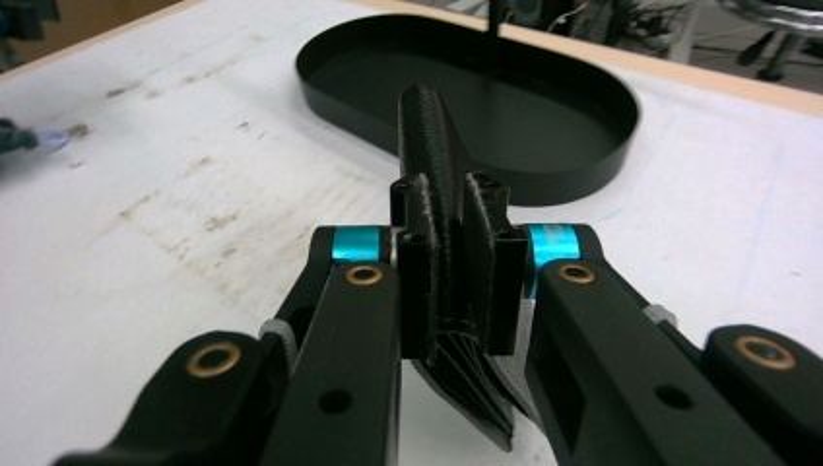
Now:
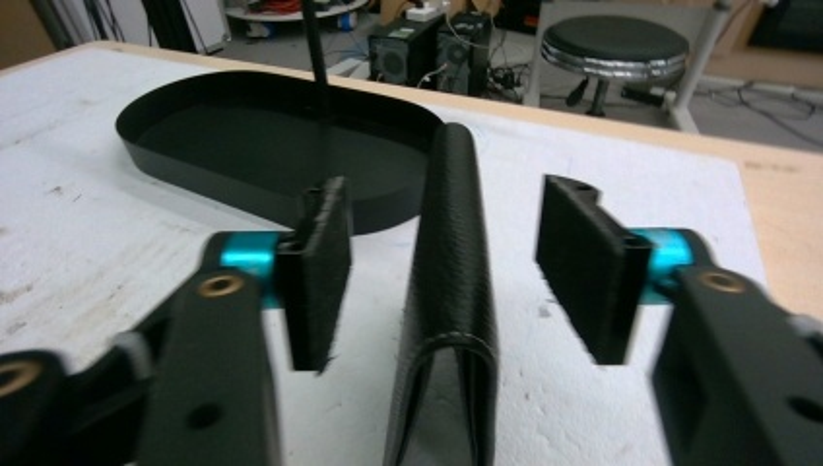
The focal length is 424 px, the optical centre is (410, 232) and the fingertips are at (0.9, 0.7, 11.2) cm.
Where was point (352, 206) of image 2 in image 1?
[513, 180]
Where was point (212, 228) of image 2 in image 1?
[384, 180]
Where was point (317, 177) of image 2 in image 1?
[481, 139]
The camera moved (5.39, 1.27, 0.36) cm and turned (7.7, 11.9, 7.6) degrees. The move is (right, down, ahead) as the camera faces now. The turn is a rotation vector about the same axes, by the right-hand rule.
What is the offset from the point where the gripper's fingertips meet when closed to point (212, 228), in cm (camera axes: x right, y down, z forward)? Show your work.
Same point in image 1: (384, 180)
Lens distortion: small
Corrected for the turn = (384, 180) rotated by (-7.7, -11.9, -7.6) degrees = (291, 246)
Parallax in x = 291 − 212 = 79 px
Pixels from centre = 291 − 410 = -119 px
Depth = (focal length × move right − pixels from centre × move ahead) ÷ parallax = (424 × 5.39 − (-119) × 0.36) ÷ 79 = (2285.36 − (-42.84)) ÷ 79 = 2328.2 ÷ 79 = 29.5 cm
Right of the camera = (x − centre x) × depth ÷ focal length = (212 − 410) × 29.5 ÷ 424 = -13.8 cm
Down from the camera = (y − centre y) × depth ÷ focal length = (228 − 232) × 29.5 ÷ 424 = -0.3 cm
From the fingertips = (right, down, depth) − fingertips = (-13.8, -0.3, 29.5) − (0.9, 0.7, 11.2) = (-14.7, -1.0, 18.3) cm
Would closing now pinch that exact spot? no
